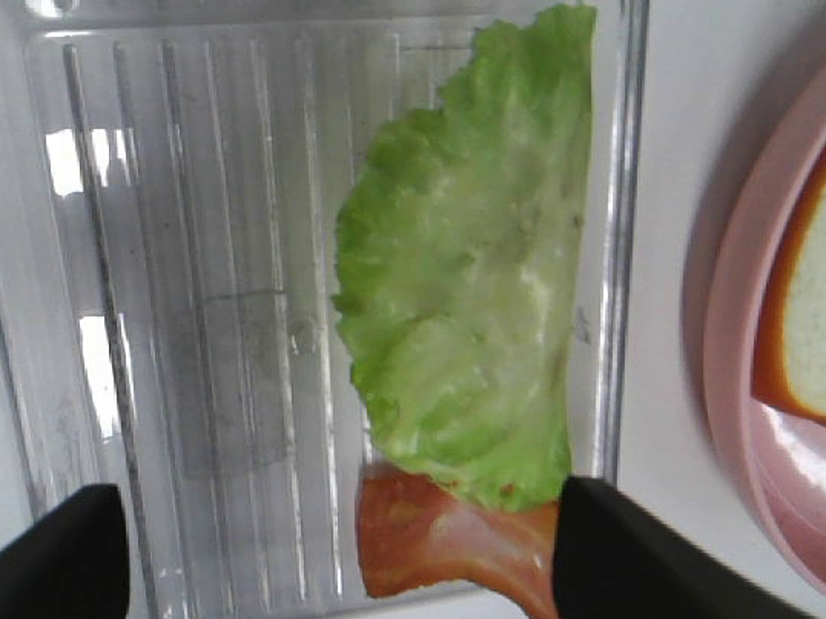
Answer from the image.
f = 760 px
- If you rotated this photo by 180 degrees, would the bacon strip be the lower of the two, compared with the lettuce?
= no
- Which is safer from a crop that removes the top part of the photo, the lettuce or the bacon strip?
= the bacon strip
